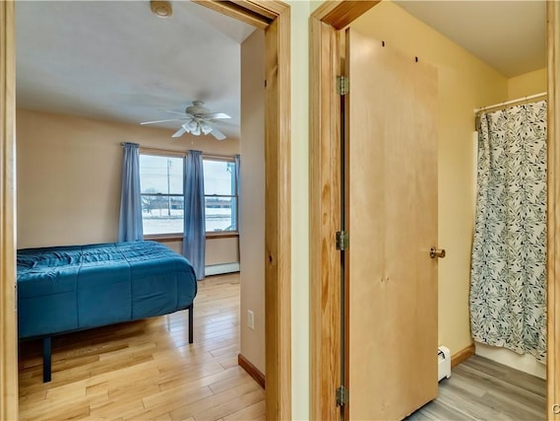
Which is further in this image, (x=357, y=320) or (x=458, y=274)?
(x=458, y=274)

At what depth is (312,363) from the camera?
130cm

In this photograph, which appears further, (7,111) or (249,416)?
(249,416)

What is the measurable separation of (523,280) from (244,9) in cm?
258

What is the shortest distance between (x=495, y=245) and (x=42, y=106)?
16.8 feet

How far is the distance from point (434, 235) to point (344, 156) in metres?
0.84

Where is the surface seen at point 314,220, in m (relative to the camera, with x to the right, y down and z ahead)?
(0.16, 0.04, 1.30)

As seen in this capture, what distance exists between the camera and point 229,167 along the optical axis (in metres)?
5.37

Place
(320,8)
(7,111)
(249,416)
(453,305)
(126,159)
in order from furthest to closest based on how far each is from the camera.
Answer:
(126,159)
(453,305)
(249,416)
(320,8)
(7,111)

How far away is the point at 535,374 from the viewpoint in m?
2.08

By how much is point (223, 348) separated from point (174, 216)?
2.92 m

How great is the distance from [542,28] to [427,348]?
229cm

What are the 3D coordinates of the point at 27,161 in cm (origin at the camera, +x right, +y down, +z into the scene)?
(-329, -64, 368)

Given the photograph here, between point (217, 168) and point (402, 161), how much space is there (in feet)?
13.6

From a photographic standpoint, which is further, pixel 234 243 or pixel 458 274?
pixel 234 243

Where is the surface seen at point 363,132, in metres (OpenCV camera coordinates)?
(0.39, -0.37, 1.36)

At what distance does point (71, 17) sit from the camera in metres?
1.82

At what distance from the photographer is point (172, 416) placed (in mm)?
1687

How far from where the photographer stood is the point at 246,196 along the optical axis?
2.15 metres

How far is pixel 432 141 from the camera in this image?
1720 millimetres

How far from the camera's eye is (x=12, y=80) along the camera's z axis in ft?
2.43

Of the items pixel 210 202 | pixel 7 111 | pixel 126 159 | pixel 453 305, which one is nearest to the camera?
pixel 7 111

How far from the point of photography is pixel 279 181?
1.27 meters
